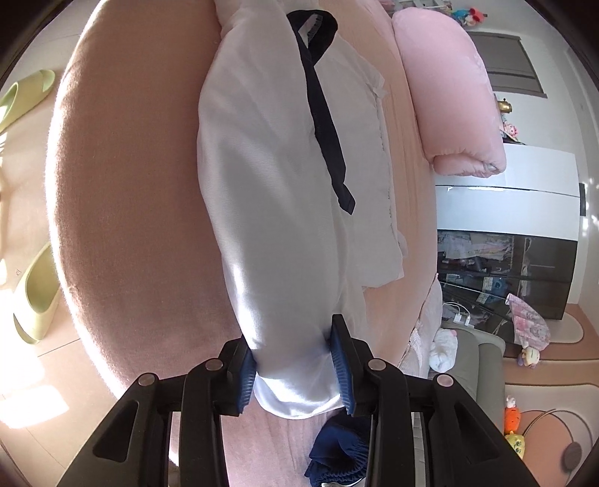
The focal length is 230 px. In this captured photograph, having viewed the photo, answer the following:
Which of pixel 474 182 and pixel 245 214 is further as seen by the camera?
pixel 474 182

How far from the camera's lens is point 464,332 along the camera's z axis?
1177 mm

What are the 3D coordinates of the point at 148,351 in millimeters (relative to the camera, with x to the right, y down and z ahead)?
(-71, 43, 86)

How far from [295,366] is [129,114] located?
0.143m

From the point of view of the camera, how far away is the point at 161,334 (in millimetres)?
92

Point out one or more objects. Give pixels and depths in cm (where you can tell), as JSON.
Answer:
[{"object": "pink rolled blanket", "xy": [449, 97], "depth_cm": 56.0}, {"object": "dark blue garment", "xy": [337, 446], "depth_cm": 20.1}, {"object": "pink bed", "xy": [124, 180], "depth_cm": 7.3}, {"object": "white garment", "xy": [270, 180]}]

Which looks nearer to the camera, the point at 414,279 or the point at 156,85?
the point at 156,85

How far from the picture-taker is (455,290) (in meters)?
1.840

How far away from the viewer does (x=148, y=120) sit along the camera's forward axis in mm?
76

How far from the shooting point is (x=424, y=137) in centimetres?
70.2

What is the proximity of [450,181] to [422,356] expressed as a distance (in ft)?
5.320

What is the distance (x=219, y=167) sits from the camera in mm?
90

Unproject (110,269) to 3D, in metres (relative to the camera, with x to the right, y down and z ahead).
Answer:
(-0.078, 0.004, 0.072)

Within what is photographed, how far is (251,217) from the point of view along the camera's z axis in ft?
0.314

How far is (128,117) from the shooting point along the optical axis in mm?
68

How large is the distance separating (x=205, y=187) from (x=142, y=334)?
72 millimetres

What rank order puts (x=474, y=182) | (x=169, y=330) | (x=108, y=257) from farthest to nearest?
(x=474, y=182), (x=169, y=330), (x=108, y=257)

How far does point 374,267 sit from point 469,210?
6.275 ft
